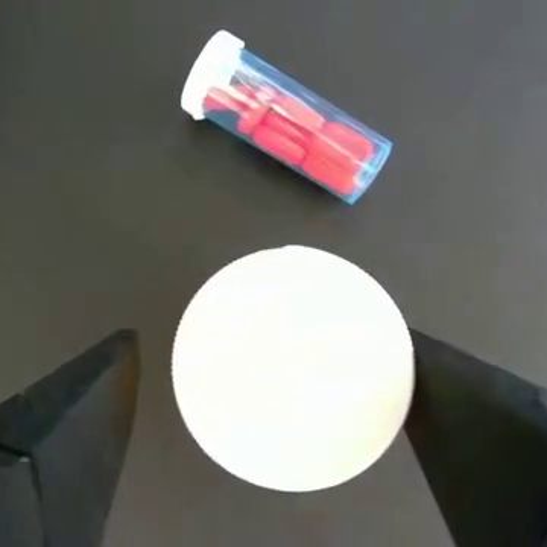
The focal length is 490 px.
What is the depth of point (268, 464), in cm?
9.0
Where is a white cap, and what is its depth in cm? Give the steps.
Pixel: (219, 60)
Endpoints: (187, 113), (233, 36)
Apparent span = √((233 − 187)² + (113 − 36)²) = 90 px
True span ≈ 2.7 cm
Distance from the camera = focal length × true span / apparent span = 490 × 2.7 / 90 = 14.7 cm
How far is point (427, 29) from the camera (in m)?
0.176
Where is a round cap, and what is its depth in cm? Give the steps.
Pixel: (294, 344)
Endpoints: (206, 282), (379, 455)
Apparent span = √((379 − 206)² + (455 − 282)²) = 245 px
True span ≈ 4.6 cm
Distance from the camera = focal length × true span / apparent span = 490 × 4.6 / 245 = 9.2 cm
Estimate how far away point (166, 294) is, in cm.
16.0
